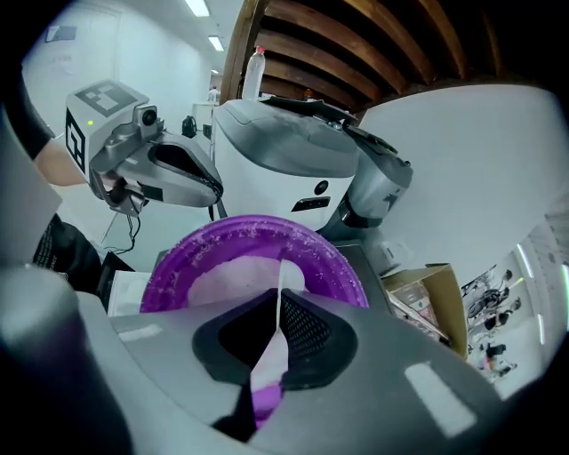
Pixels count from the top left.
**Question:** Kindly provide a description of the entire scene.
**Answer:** A grey gripper in the foreground holds a thin white and purple object near a purple bowl with white material inside it. Beyond the bowl are white and grey robotic equipment, another gripper bearing black-and-white markers on the left, and an open cardboard box on the right. The surroundings include white walls, exposed wooden beams overhead and bright ceiling lights.

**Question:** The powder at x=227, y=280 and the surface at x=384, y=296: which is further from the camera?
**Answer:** The surface at x=384, y=296 sits farther back.

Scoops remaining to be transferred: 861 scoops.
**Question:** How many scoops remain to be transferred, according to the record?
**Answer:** According to the record, 861 scoops remain to be transferred.

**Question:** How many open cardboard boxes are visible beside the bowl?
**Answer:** There is one open cardboard box beside the bowl.

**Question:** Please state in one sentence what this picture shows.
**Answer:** The picture shows a wide-angle view from a robotic gripper holding a thin white and purple object in front of a purple bowl containing a white substance.

